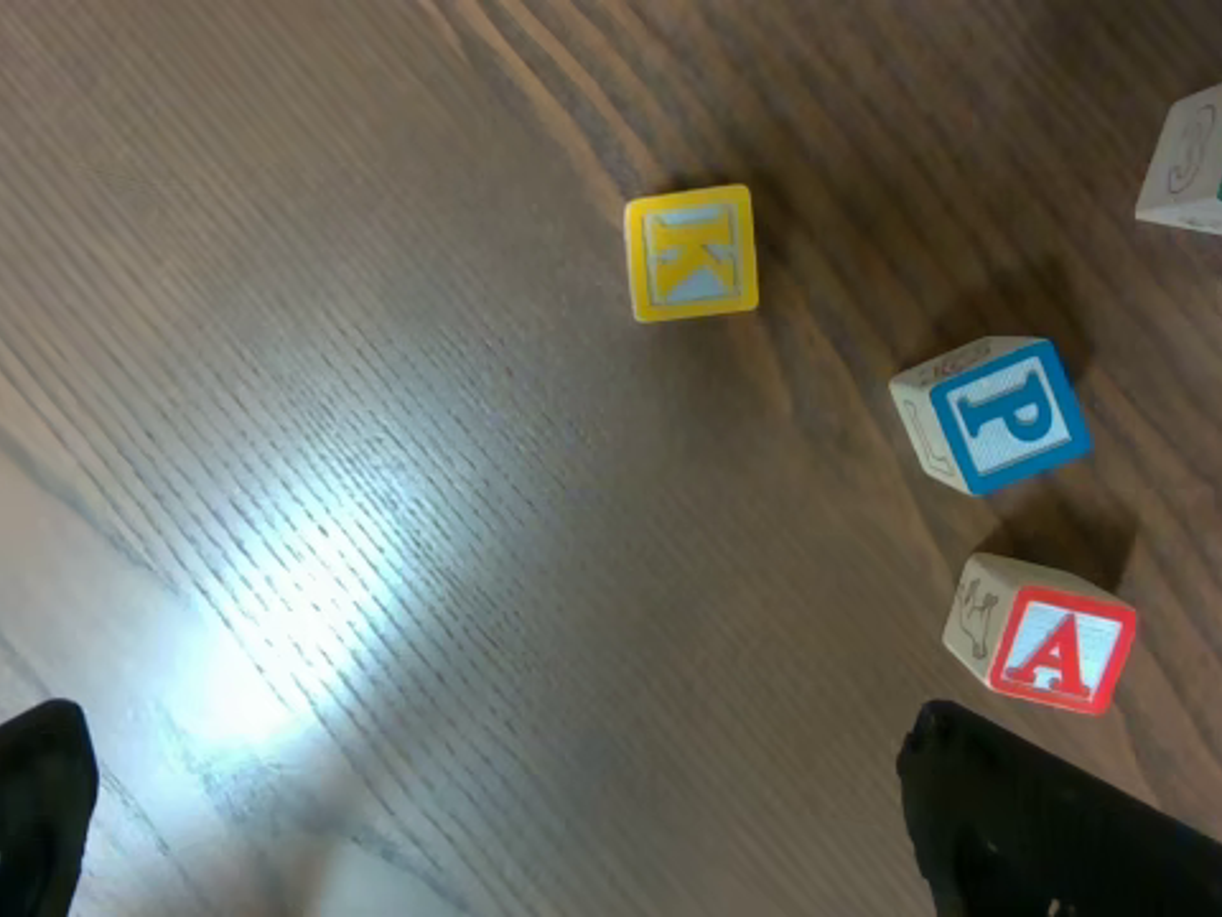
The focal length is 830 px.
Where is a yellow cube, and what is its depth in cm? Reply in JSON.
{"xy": [691, 227], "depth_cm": 20.1}
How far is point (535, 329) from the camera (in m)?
0.241
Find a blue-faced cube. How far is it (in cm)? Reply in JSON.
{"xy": [983, 398], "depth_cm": 19.8}
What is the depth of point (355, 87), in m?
0.237
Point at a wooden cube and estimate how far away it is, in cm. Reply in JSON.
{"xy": [1039, 632], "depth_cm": 20.5}
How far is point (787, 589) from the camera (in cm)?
24.2
